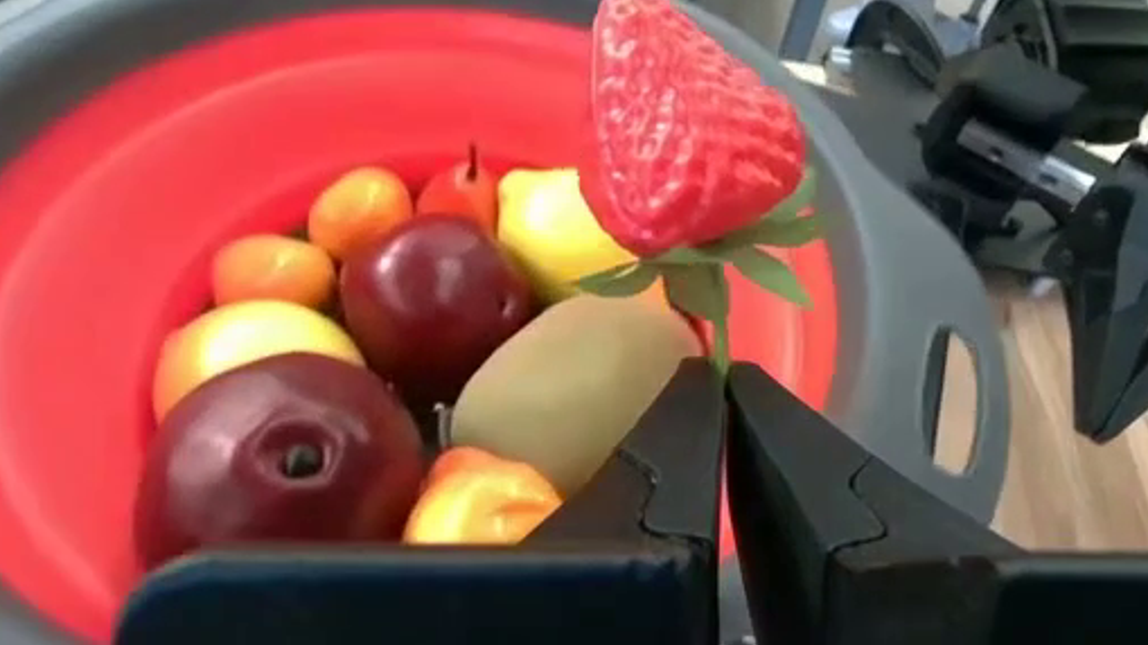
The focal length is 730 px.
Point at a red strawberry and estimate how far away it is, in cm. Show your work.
Pixel: (693, 161)
Edge pixels: (591, 71), (757, 220)
Span in pixels = sqrt((757 - 591)^2 + (220 - 71)^2) = 223 px
True span ≈ 3.1 cm
Distance = focal length * true span / span in pixels = 730 * 3.1 / 223 = 10.1 cm
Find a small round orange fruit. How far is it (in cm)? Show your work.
Pixel: (364, 206)
Edge pixels: (312, 238), (399, 181)
Span in pixels = sqrt((399 - 312)^2 + (238 - 181)^2) = 104 px
True span ≈ 2.8 cm
Distance = focal length * true span / span in pixels = 730 * 2.8 / 104 = 19.7 cm
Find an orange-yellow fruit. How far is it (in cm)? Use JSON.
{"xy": [242, 332], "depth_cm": 15.9}
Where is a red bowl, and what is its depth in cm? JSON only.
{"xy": [188, 161], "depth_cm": 17.7}
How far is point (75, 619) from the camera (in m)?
0.105
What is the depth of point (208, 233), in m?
0.182
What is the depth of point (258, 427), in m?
0.113
